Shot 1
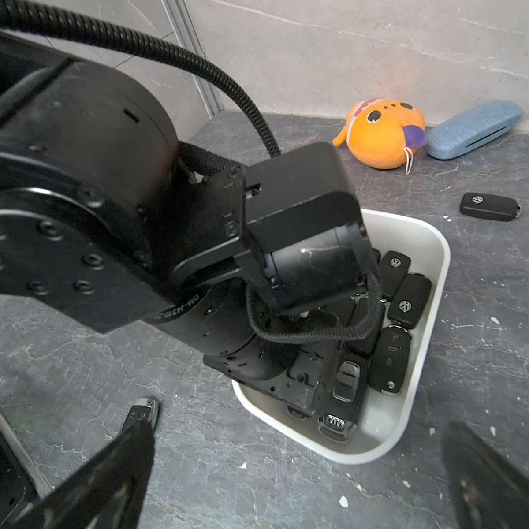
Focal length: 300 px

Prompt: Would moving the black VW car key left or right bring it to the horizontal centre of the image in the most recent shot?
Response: left

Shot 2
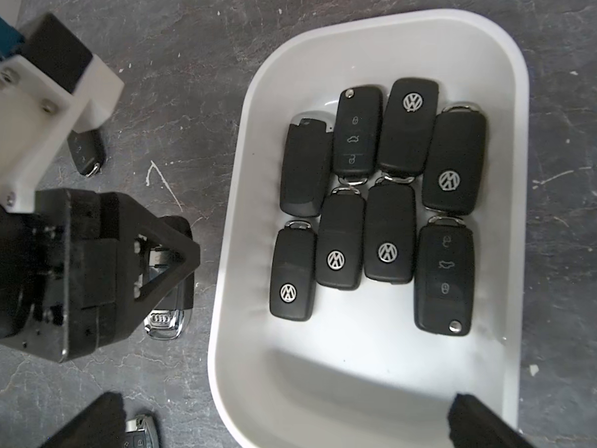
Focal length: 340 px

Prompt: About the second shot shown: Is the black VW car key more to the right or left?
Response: right

